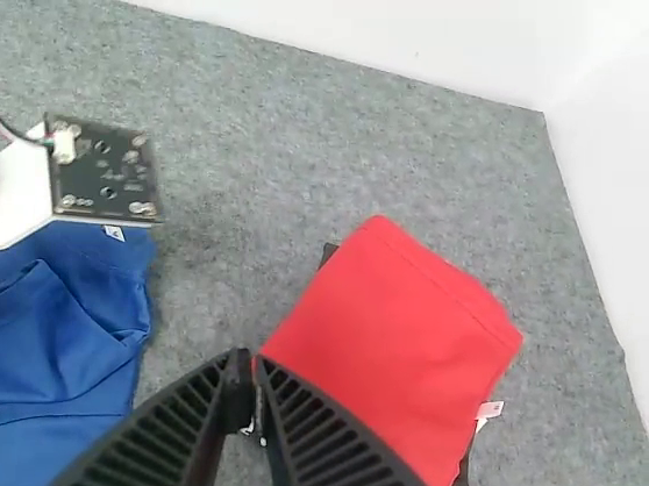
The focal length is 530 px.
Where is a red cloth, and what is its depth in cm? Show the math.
Pixel: (391, 330)
Edge pixels: (317, 274), (478, 406)
Apparent size = sqrt((478 - 317)**2 + (406 - 274)**2) = 208 px
Physical size ~ 13.4 cm
Distance from the camera = focal length * physical size / apparent size = 530 * 13.4 / 208 = 34.1 cm
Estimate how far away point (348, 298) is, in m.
0.35
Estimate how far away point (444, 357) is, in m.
0.35
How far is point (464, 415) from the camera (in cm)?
33.5
